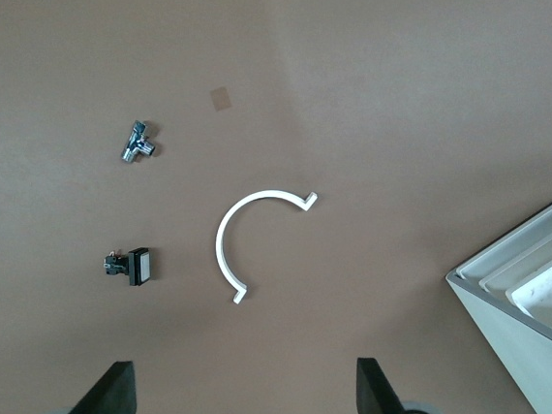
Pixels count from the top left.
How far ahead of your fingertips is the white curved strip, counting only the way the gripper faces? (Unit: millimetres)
380 millimeters forward.
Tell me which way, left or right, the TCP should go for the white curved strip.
Going by the photo, right.
